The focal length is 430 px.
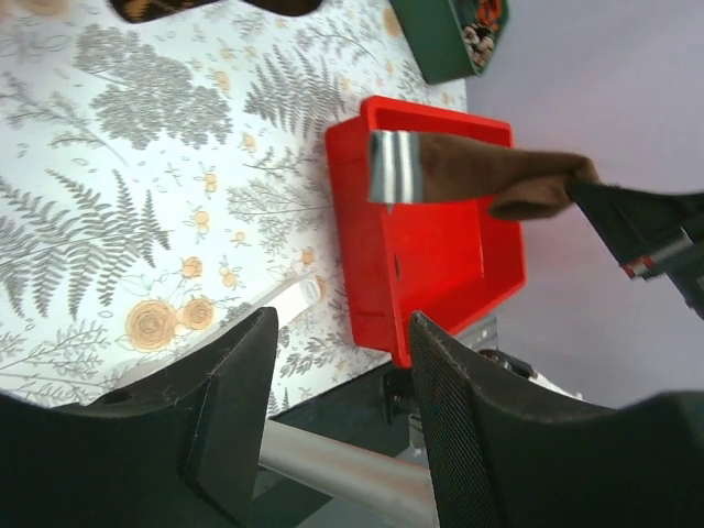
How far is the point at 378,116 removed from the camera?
1.562 feet

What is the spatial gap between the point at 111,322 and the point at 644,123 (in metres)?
0.771

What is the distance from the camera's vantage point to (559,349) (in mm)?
783

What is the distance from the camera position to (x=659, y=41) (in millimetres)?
638

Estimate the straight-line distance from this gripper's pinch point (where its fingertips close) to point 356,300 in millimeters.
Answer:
357

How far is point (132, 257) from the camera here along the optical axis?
0.326 metres

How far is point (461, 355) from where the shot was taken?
10.2cm

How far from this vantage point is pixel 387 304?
0.464 metres

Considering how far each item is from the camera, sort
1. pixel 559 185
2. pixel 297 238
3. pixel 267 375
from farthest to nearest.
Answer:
pixel 297 238
pixel 559 185
pixel 267 375

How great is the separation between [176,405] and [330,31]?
21.04 inches

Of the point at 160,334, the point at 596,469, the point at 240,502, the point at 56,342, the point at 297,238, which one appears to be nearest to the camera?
the point at 596,469

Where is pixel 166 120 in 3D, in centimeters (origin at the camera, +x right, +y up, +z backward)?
(-14.4, 12.0, -35.0)

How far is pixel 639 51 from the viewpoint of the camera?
654mm

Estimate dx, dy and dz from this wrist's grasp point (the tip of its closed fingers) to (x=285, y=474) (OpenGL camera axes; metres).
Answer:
(-0.026, -0.079, -0.052)

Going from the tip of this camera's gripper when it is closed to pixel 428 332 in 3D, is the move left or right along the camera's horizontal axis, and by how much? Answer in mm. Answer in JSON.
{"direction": "right", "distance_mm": 25}

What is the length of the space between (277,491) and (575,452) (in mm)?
441

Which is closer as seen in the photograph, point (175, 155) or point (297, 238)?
point (175, 155)

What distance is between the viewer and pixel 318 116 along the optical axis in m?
0.488

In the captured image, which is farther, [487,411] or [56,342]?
[56,342]

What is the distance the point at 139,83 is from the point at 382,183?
0.226 m

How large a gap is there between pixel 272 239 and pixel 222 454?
0.353 m

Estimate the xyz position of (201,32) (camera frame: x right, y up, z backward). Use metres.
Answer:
(-0.125, 0.208, -0.377)

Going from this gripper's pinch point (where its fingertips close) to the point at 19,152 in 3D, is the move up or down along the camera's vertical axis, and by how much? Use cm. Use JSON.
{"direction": "up", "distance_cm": 9.2}

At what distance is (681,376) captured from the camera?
668mm

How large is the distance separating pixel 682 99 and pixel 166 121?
71.4 cm

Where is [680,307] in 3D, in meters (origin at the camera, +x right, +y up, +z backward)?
(0.521, -0.061, -0.658)

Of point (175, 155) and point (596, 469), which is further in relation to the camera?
point (175, 155)
